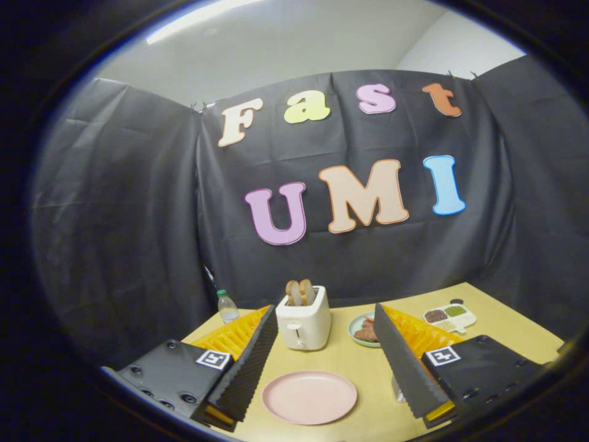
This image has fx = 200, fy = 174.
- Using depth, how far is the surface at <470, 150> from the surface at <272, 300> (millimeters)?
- 1329 mm
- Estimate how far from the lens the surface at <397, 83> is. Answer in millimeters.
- 731 mm
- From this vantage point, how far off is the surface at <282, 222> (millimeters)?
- 939 mm
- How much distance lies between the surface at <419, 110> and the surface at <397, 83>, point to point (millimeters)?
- 237 mm
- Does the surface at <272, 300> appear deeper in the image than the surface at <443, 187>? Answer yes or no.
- yes
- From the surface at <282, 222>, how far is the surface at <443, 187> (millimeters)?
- 772 mm
